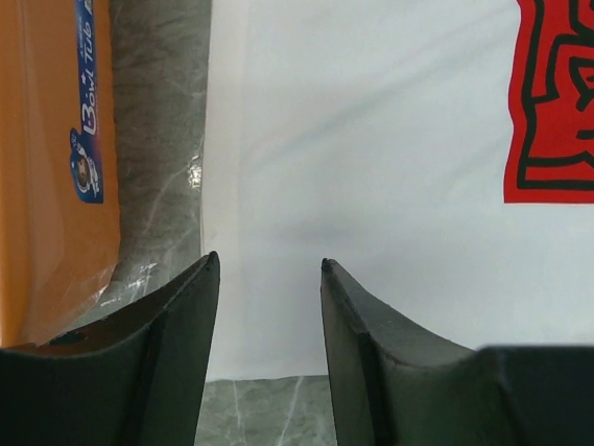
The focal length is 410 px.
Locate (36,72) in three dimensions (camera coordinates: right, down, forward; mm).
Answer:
(-97, -56, 146)

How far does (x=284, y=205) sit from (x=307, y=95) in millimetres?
78

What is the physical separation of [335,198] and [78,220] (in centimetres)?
16.5

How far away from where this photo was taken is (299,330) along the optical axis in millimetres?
290

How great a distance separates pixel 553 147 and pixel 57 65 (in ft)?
1.053

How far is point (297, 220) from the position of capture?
288 mm

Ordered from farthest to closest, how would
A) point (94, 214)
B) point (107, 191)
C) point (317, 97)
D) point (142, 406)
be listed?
point (317, 97)
point (107, 191)
point (94, 214)
point (142, 406)

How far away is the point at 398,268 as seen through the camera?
0.971ft

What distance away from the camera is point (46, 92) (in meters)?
0.155

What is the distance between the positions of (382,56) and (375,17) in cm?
2.9

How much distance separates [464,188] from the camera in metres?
0.298

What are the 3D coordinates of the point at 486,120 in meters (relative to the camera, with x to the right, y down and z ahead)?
(0.138, -0.074, 0.298)

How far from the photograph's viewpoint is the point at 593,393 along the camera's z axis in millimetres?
32

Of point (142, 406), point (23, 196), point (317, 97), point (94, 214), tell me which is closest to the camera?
point (142, 406)

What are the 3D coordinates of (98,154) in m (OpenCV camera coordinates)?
(-0.108, -0.038, 0.219)

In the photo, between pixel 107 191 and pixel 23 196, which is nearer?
pixel 23 196

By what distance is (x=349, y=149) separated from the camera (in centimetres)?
28.9

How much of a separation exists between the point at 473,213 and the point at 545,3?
16.3 centimetres

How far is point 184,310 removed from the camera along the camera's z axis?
0.101 m

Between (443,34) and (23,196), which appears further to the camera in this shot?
(443,34)

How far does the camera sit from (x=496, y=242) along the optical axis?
0.991ft

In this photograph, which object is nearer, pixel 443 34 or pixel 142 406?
pixel 142 406

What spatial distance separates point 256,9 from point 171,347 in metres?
0.259
